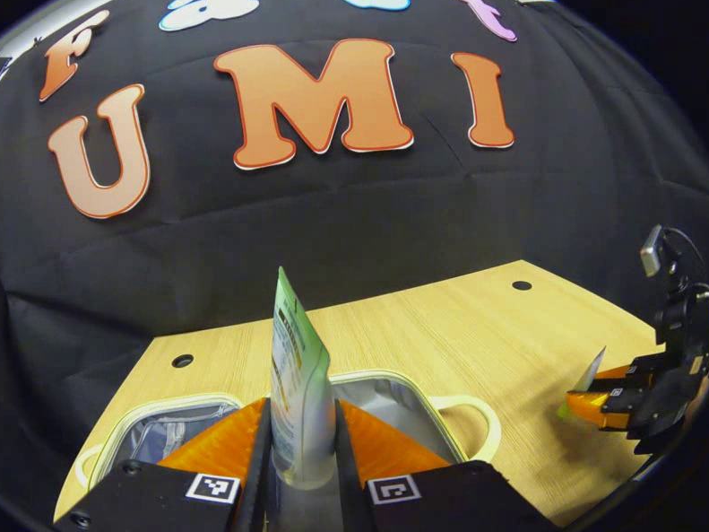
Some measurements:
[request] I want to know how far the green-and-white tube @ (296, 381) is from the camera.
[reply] About 9.7 centimeters
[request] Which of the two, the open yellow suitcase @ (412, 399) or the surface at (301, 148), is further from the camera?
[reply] The surface at (301, 148)
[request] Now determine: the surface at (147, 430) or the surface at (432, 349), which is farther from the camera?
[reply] The surface at (432, 349)
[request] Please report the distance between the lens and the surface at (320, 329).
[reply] About 64.3 centimeters
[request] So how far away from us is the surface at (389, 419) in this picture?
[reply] About 35.4 centimeters
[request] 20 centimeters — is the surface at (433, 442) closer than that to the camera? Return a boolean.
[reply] False
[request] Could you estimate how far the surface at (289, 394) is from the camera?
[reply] About 9.8 centimeters
